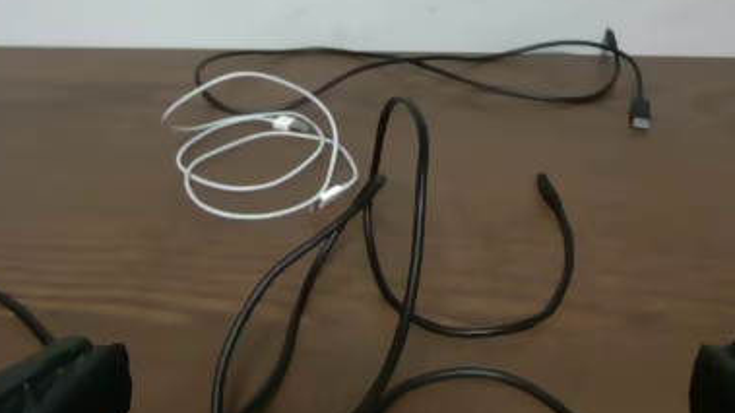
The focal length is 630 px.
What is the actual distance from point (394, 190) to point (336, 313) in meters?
0.113

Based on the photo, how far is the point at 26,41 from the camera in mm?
631

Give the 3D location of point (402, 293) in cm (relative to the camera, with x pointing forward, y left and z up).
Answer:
(34.4, -2.0, -4.6)

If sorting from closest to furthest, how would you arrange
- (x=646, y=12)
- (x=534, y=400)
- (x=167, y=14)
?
(x=534, y=400) → (x=646, y=12) → (x=167, y=14)

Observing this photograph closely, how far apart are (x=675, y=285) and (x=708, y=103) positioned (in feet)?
0.807

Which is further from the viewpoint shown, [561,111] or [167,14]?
[167,14]

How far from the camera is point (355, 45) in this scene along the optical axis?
23.91 inches

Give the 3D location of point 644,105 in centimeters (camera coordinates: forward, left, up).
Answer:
(49.8, -22.9, 8.3)

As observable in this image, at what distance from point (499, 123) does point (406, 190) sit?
119 mm

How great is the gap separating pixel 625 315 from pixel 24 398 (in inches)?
11.94

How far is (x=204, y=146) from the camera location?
1.544 ft

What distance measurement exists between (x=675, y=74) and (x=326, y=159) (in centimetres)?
34.4

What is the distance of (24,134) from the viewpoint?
0.490 m

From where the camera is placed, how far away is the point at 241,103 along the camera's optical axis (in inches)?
20.68

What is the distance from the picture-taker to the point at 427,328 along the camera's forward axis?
32.1 cm

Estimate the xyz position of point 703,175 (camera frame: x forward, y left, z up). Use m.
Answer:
(0.426, -0.237, 0.021)

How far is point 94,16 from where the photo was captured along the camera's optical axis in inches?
24.06

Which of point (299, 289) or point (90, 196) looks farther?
point (90, 196)

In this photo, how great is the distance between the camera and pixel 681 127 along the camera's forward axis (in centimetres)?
48.2

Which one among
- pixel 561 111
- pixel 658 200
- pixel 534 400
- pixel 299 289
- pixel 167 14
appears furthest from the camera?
pixel 167 14

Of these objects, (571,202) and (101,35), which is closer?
(571,202)

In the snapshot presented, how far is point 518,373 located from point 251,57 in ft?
1.370

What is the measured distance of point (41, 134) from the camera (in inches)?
19.27
